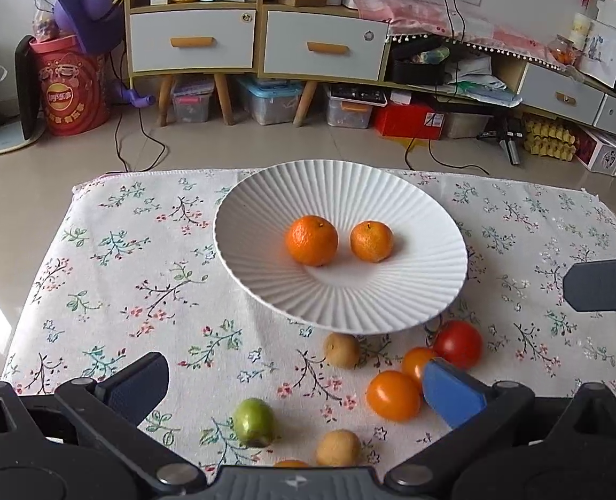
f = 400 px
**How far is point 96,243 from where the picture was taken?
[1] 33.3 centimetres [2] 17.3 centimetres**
1

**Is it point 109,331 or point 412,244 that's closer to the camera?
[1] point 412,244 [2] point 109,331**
2

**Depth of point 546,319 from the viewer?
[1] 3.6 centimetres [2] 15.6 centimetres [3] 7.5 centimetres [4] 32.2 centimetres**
4

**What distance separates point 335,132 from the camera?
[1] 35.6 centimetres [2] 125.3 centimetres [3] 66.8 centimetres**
2

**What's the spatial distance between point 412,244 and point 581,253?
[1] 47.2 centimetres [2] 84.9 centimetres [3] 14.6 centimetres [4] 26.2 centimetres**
4

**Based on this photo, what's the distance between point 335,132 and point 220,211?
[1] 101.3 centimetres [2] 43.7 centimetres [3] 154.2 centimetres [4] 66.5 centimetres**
1

